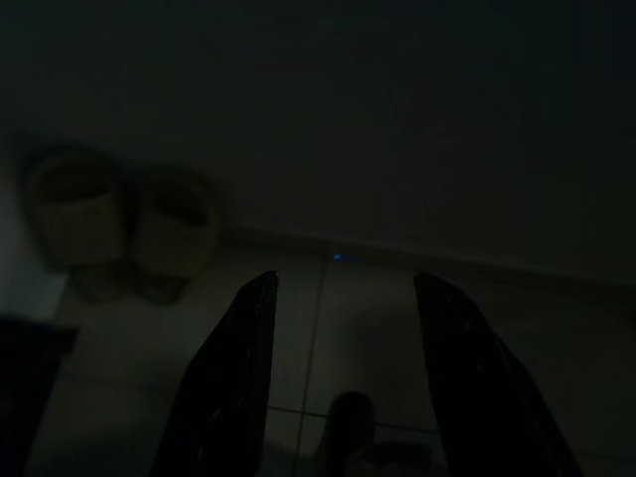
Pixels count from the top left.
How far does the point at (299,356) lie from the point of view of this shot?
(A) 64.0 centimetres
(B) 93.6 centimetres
A

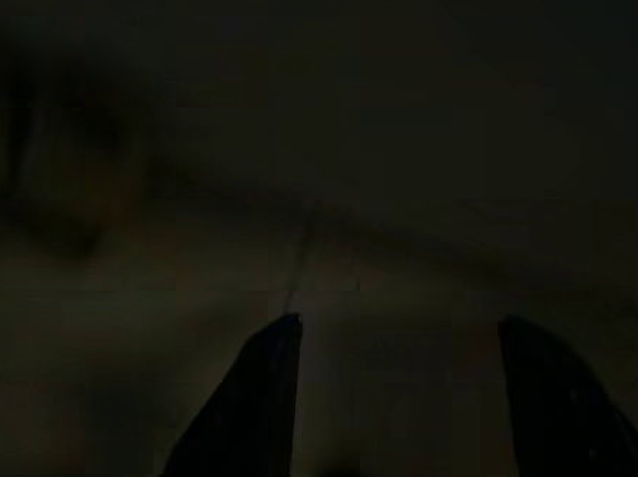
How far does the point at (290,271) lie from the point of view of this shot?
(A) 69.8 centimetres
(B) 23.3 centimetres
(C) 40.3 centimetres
A

